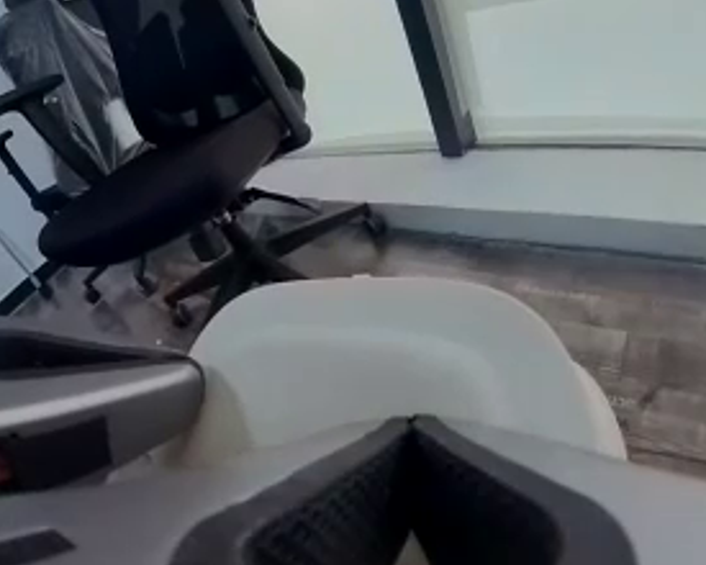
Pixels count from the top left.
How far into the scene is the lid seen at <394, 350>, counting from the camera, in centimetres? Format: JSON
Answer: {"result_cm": 12.7}
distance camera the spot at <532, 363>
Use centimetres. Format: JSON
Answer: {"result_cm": 11.4}
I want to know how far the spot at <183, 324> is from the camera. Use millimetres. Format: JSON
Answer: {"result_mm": 1097}
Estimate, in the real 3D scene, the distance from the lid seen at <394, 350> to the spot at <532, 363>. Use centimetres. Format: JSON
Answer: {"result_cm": 4.5}
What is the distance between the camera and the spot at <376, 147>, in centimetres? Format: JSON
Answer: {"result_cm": 130.3}
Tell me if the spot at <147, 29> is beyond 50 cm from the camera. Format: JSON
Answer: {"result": true}
